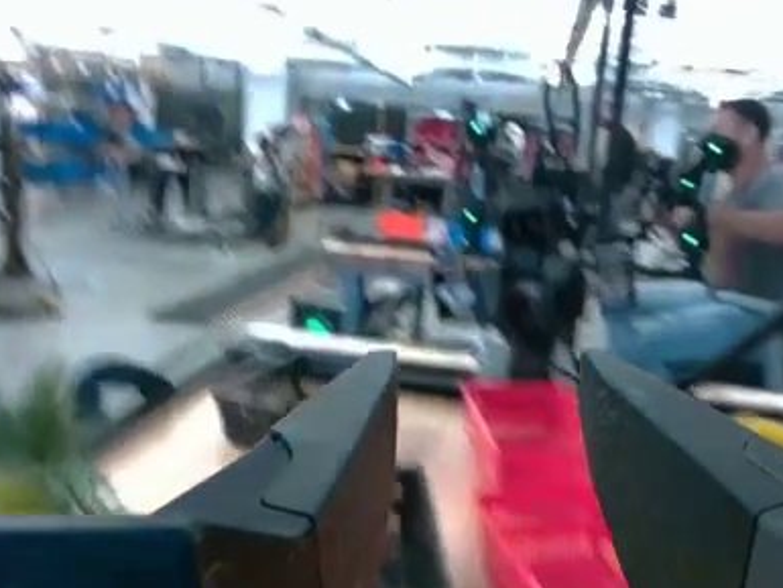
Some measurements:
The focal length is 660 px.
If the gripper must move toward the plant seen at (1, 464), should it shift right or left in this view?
left
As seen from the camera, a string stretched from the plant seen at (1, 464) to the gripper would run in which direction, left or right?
right
